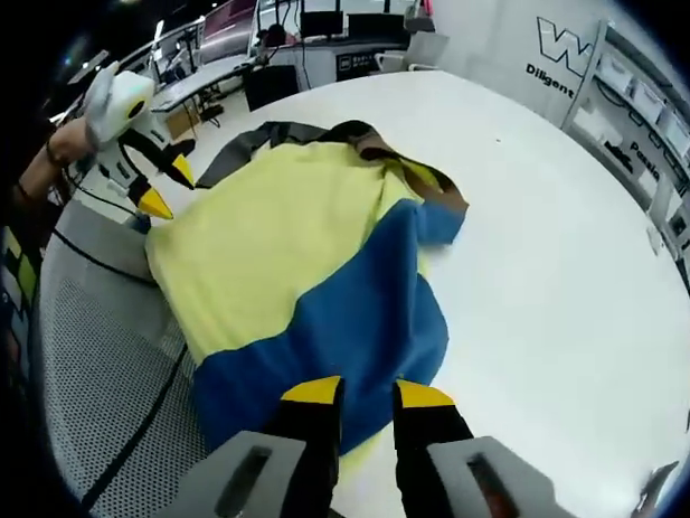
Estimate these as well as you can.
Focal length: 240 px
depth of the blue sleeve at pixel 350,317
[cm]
16.9 centimeters.

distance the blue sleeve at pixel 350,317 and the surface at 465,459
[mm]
134 millimeters.

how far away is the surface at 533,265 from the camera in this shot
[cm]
20.9 centimeters.

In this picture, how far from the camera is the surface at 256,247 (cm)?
23.2 centimeters.

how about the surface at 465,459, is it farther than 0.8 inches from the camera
Yes.

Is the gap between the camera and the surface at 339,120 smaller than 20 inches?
Yes.

